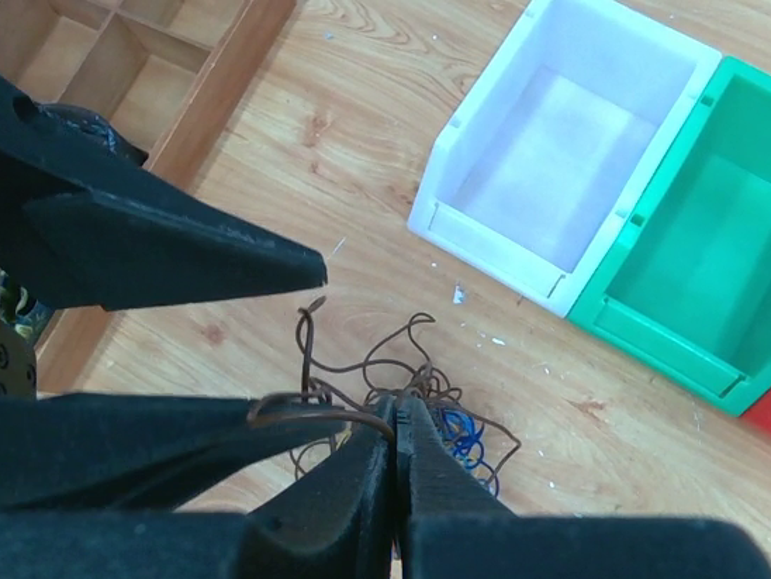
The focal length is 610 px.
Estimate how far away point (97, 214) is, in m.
0.131
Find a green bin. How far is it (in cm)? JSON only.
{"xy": [715, 285], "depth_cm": 41.5}
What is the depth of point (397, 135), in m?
0.450
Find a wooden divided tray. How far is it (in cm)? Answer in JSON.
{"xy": [152, 62], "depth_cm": 46.5}
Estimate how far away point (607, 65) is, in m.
0.415
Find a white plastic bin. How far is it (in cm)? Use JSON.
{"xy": [557, 134], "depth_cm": 44.2}
